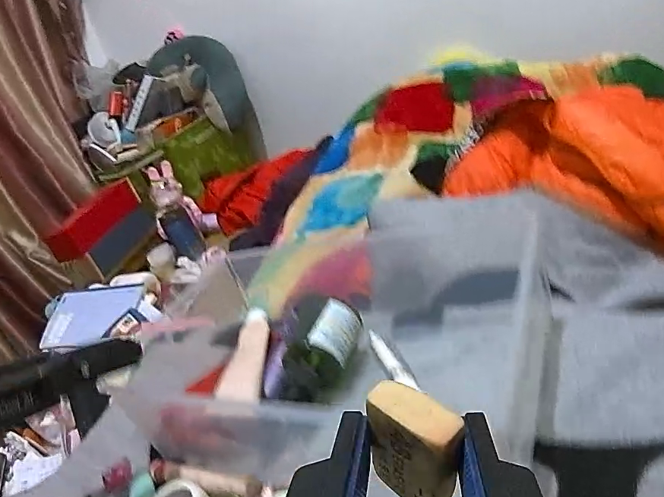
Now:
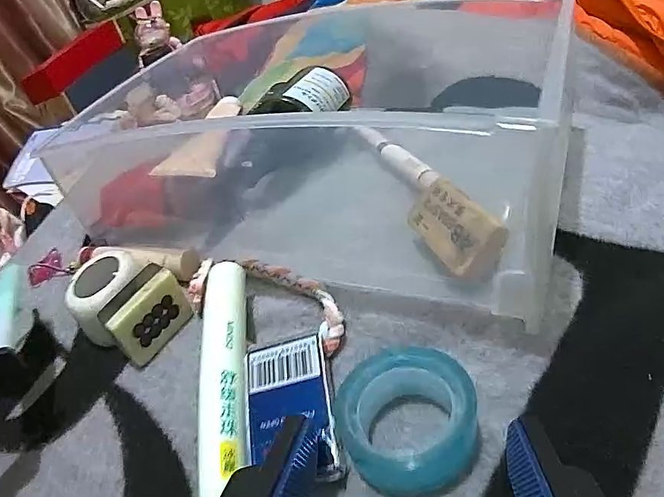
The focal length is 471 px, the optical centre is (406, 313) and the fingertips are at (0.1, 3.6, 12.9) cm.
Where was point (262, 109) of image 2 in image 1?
[291, 345]
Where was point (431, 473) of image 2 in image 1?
out of view
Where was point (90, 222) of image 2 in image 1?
[153, 434]
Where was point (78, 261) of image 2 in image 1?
[151, 477]
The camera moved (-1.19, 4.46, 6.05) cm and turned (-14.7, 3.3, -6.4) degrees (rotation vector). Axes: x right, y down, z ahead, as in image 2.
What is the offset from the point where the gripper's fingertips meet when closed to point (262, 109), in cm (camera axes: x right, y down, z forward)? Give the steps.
Match in image 1: (291, 345)
Lens distortion: too large to triangulate
Depth ≈ 21.7 cm
Right of the camera ≈ -7.4 cm
Down from the camera ≈ -10.5 cm
From the fingertips = (right, down, depth) − fingertips = (-7.4, -10.5, 21.7) − (0.1, 3.6, 12.9) = (-7.5, -14.1, 8.8) cm
Between the fingers? no
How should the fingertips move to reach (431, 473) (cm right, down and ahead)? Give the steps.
Match in image 1: out of view, so can't triangulate
Depth ≈ 11.7 cm
Right of the camera = (x − centre x) × depth / focal length = (431 − 406) × 11.7 / 471 = 0.6 cm
Down from the camera = (y − centre y) × depth / focal length = (473 − 313) × 11.7 / 471 = 4.0 cm
From the fingertips = (right, down, depth) − fingertips = (0.6, 4.0, 11.7) − (0.1, 3.6, 12.9) = (0.5, 0.4, -1.2) cm
Between the fingers? yes
